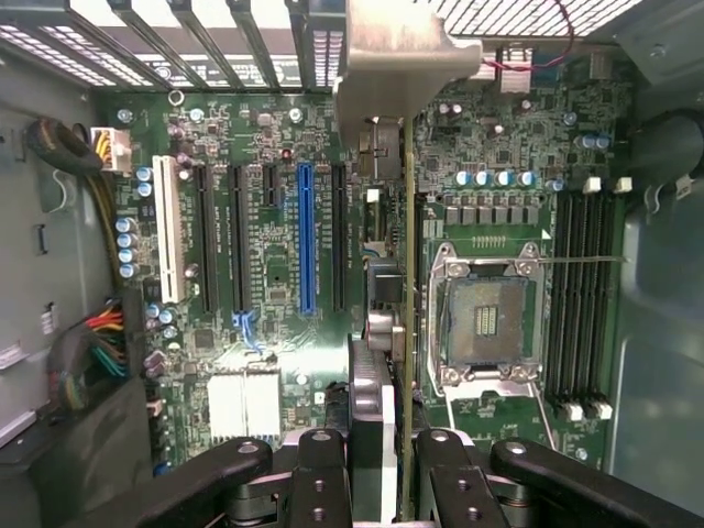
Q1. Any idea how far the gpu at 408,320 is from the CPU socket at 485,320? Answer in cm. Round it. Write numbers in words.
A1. Eighteen centimetres.

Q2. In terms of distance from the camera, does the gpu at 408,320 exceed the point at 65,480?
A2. No.

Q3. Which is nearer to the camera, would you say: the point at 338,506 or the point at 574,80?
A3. The point at 338,506.

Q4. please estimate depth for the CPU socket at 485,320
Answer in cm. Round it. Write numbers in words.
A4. Twenty-eight centimetres.

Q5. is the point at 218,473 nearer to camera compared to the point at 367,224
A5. Yes.

